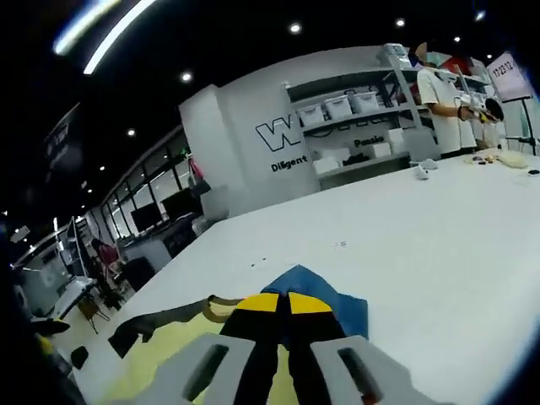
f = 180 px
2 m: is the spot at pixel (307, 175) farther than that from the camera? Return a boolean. true
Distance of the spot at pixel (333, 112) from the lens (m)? 1.71 m or so.
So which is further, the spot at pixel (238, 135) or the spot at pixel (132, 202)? The spot at pixel (132, 202) is further away.
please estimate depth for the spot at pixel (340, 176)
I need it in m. It's about 2.34 m away.
